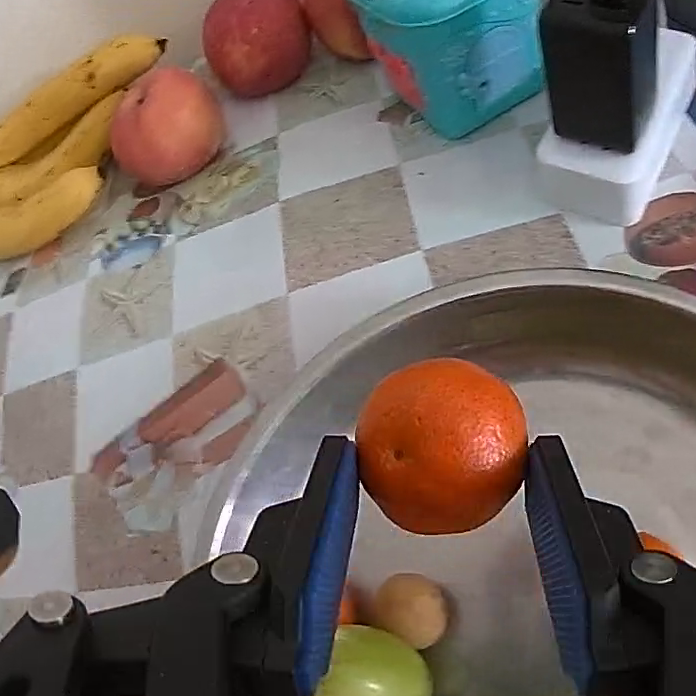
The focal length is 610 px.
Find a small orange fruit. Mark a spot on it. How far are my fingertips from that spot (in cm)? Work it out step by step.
Where the fingertips would meet: at (439, 466), depth ≈ 12.9 cm
Small orange fruit: at (440, 432), depth ≈ 11.3 cm
Ahead = object depth - fingertip depth = 11.3 - 12.9 = -1.6 cm
Right of the fingertips ≈ 0.0 cm
Down from the fingertips ≈ -1.1 cm
Distance = √(ahead² + right² + down²) = √((-1.6)² + 0.0² + (-1.1)²) = 1.9 cm
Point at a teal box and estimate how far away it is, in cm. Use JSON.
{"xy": [446, 8], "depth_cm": 24.7}
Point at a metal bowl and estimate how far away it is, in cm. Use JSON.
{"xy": [685, 414], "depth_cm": 20.8}
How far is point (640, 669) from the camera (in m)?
0.07
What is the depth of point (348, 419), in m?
0.23
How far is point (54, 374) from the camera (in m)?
0.30
